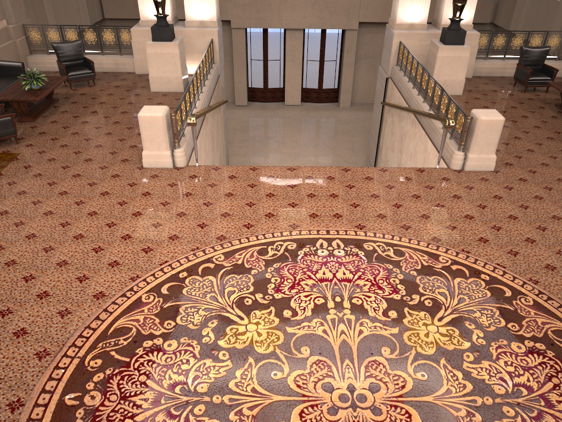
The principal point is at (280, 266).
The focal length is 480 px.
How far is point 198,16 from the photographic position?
10.9m

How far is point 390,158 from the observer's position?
11182mm

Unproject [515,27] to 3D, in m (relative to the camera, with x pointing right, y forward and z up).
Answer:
(7.50, 15.50, 7.66)

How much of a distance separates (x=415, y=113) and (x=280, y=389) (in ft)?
20.4

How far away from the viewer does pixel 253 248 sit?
563 cm

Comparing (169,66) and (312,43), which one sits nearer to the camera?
(169,66)

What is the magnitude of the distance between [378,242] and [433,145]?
324 centimetres

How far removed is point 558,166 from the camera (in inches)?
296

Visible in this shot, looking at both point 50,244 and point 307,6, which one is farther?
point 307,6

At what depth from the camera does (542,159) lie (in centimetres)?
771

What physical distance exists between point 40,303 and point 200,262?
1647 mm

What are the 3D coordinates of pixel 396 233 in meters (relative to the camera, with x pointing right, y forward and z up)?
(1.41, 5.92, 0.41)

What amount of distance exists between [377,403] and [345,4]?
16068mm

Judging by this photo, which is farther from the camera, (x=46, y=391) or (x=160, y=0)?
(x=160, y=0)

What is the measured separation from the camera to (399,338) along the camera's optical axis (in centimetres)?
448

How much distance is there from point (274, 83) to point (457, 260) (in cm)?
1486

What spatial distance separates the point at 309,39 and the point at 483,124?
12431 mm

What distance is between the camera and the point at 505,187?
22.7 ft

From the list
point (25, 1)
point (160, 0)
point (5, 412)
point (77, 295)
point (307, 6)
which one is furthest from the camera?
point (307, 6)

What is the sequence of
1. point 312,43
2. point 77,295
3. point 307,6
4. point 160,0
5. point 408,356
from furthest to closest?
point 312,43 > point 307,6 > point 160,0 > point 77,295 > point 408,356

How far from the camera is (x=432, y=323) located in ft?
15.3

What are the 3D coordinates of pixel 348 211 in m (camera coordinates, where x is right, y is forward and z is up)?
(0.89, 6.32, 0.71)

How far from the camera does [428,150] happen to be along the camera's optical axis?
8354 mm
